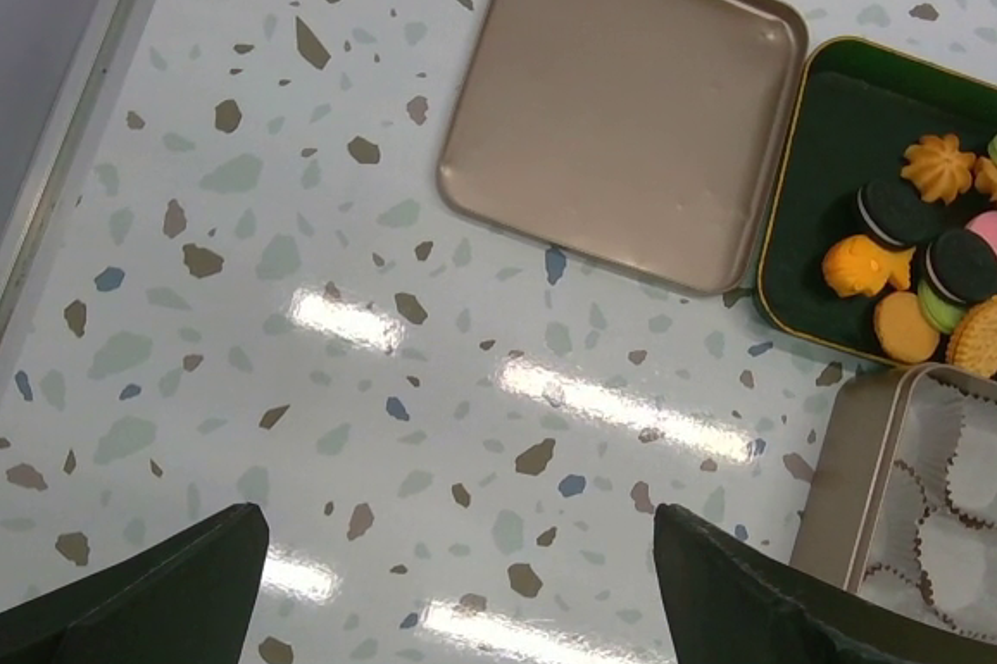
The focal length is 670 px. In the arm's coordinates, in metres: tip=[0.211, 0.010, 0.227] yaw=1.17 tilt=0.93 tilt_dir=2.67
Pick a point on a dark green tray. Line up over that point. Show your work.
Dark green tray: pixel (871, 99)
Spot straight below the gripper: (435, 483)
Error right in the picture: about 0.265 m
Error up in the picture: about 0.234 m
Picture right, in the arm's axes = (cos(yaw), sin(yaw)) = (cos(1.17), sin(1.17)) = (0.390, 0.921)
Picture up, in the arm's axes = (-sin(yaw), cos(yaw)) = (-0.921, 0.390)
Move = error right * picture right + error up * picture up = 0.265 * (0.390, 0.921) + 0.234 * (-0.921, 0.390) = (-0.112, 0.335) m
New position = tip + move = (0.211, 0.010) + (-0.112, 0.335) = (0.099, 0.345) m
Length of the move = sqrt((-0.112)^2 + 0.335^2) = 0.353 m
Lined up before the move (within 0.02 m)? 0.353 >= 0.02, so no
